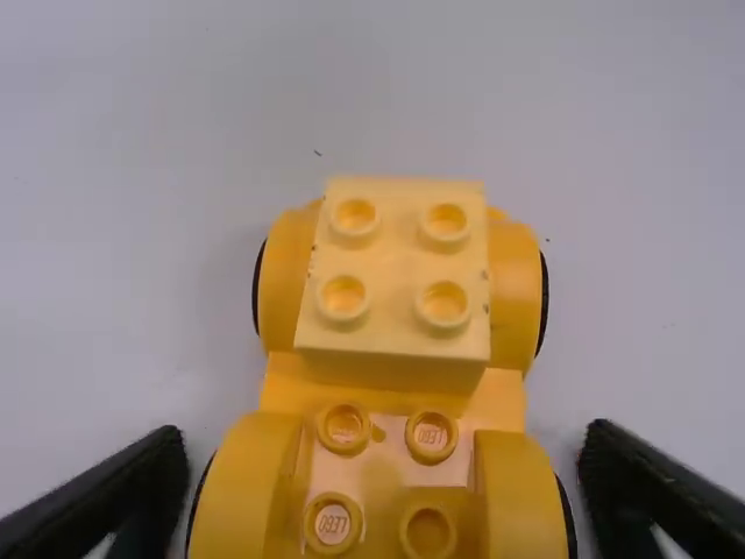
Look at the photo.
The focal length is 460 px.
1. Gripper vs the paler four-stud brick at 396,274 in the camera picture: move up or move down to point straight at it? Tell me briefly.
Up, in its own frame.
